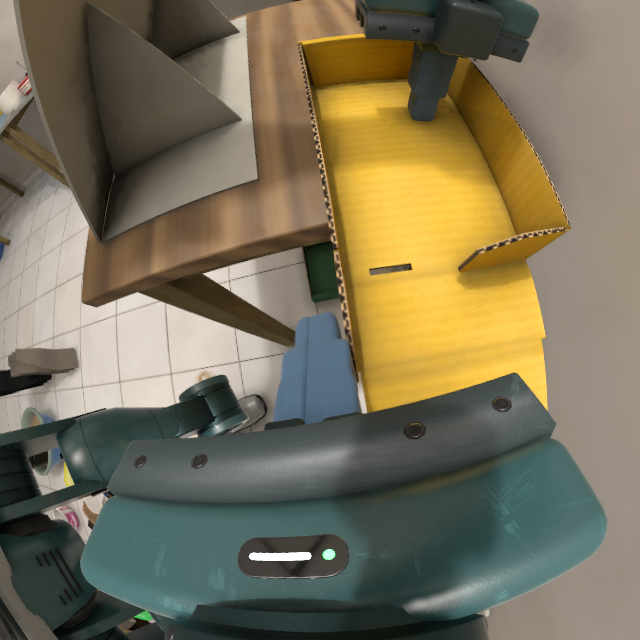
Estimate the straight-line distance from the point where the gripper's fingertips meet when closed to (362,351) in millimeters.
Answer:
35

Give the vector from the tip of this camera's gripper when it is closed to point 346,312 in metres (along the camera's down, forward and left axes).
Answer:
(-0.009, -0.022, -0.012)

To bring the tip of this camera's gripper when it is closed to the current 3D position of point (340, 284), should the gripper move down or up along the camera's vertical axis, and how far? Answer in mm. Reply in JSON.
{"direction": "up", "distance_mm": 22}

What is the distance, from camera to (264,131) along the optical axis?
0.721 feet

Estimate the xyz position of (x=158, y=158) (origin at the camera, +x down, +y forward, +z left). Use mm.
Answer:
(-163, 232, 163)

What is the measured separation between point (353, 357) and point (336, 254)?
0.160ft

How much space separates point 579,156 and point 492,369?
178mm

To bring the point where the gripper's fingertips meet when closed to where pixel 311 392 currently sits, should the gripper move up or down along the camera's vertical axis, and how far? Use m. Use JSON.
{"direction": "down", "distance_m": 0.018}

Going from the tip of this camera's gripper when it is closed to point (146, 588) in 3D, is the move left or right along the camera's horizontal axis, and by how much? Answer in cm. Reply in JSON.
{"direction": "left", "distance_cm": 3.2}

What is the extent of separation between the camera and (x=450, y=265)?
6.89 inches

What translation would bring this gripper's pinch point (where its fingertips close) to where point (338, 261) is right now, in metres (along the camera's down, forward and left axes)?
(-0.033, -0.019, -0.009)

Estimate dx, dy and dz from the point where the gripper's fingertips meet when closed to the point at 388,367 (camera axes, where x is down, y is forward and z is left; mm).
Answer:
(23, 17, -41)

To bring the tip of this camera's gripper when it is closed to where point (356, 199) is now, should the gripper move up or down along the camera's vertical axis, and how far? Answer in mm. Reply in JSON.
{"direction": "up", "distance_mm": 90}

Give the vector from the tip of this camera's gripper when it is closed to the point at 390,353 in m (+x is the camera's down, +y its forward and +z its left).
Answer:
(0.014, 0.018, -0.042)

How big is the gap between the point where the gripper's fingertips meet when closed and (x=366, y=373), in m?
0.042

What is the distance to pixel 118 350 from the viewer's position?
1.062 m

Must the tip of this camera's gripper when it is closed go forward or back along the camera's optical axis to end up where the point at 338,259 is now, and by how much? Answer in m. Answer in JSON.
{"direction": "back", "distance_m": 0.019}

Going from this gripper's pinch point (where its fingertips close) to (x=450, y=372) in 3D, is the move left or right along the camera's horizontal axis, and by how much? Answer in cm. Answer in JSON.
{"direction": "right", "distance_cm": 7.9}

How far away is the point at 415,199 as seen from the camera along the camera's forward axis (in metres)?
0.186
